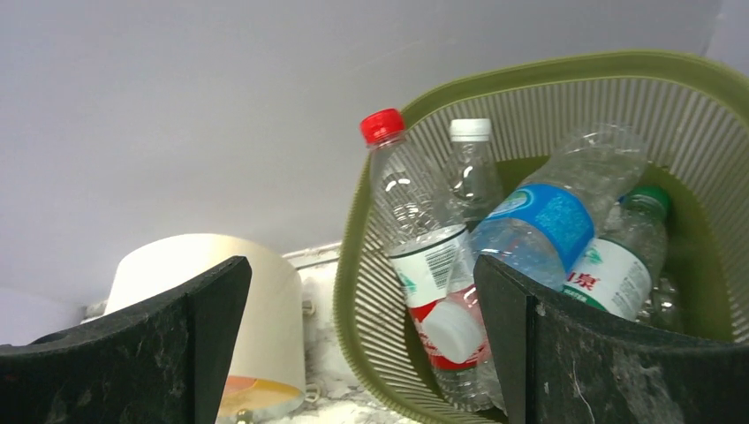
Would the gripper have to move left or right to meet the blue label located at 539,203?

Right

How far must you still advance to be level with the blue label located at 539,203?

Approximately 7.2 cm

